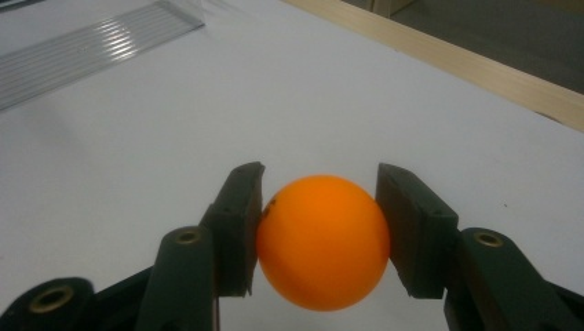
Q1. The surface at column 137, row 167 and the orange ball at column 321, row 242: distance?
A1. 0.190 m

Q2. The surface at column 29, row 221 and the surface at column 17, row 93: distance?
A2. 0.149 m

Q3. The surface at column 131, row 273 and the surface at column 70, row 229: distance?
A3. 0.055 m

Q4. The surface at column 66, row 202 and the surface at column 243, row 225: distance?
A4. 0.192 m

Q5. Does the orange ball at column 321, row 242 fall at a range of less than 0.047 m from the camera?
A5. No

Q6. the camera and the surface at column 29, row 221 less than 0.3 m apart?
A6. Yes

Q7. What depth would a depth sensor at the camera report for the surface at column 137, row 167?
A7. 0.219 m

